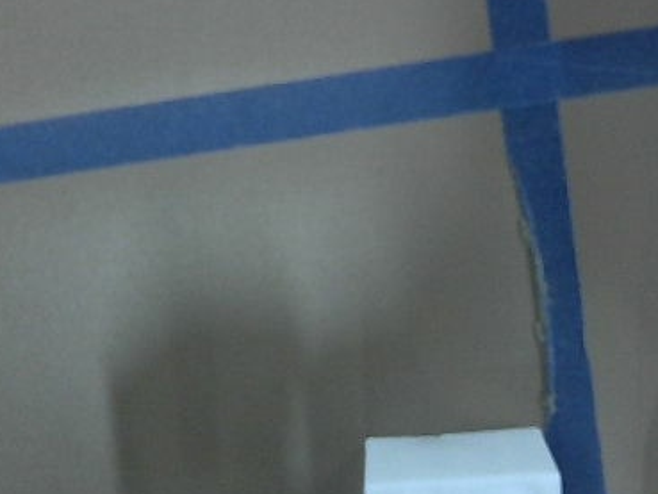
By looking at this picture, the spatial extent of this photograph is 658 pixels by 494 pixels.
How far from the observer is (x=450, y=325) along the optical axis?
153 mm

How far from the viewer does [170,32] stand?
0.147 metres

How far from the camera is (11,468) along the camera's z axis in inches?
6.35

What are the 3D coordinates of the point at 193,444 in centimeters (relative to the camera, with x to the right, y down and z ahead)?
(-2.6, 3.8, 15.9)

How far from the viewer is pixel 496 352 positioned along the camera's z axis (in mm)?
154

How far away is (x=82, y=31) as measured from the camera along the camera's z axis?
0.484 ft

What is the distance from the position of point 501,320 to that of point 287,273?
4.1 cm

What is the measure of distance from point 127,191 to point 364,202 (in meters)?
0.043

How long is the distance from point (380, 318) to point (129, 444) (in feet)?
0.177

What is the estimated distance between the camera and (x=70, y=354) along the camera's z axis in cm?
15.7

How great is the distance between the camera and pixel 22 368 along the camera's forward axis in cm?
15.8

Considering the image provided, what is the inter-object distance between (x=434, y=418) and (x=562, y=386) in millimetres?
25

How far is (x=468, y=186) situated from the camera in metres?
0.149

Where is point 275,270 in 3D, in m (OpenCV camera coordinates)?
(-0.010, 0.004, 0.153)

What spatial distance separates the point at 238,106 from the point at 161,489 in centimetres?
7.5

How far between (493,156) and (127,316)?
74 mm

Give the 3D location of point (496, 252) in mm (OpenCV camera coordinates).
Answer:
(31, 1, 151)

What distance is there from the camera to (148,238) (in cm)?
15.3
